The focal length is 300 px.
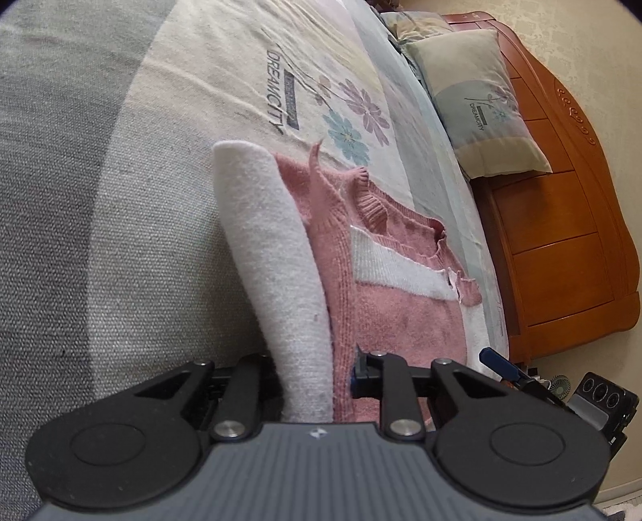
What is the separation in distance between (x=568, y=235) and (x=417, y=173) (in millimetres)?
806

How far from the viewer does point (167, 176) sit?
0.113 meters

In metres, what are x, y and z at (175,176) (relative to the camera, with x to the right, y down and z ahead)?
(-0.063, -0.041, 0.116)

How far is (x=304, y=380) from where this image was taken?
3.62 inches

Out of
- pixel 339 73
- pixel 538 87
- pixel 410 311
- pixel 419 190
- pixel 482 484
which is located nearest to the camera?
pixel 482 484

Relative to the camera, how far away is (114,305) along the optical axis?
0.087m

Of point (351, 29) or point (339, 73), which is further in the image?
point (351, 29)

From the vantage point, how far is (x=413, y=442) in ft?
0.181

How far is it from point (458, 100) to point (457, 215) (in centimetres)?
54.6

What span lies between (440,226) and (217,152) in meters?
0.336

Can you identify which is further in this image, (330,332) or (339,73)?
(339,73)

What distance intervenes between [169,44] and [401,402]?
0.205 m

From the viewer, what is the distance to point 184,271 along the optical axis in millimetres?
112

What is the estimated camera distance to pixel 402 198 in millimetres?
339

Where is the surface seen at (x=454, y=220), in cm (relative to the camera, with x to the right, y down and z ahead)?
(26.9, -9.7, 54.3)

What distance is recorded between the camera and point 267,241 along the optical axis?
0.096m

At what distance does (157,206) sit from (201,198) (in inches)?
0.94

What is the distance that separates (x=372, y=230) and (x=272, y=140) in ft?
0.356

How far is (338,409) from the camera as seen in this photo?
0.323ft

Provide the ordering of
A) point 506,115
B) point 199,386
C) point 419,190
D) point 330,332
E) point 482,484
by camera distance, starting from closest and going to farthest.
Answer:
point 482,484
point 199,386
point 330,332
point 419,190
point 506,115

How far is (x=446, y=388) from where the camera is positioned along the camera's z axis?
7.5 cm

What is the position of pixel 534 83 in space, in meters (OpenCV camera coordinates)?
(0.977, -0.840, 0.879)

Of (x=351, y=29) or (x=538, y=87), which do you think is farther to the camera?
(x=538, y=87)
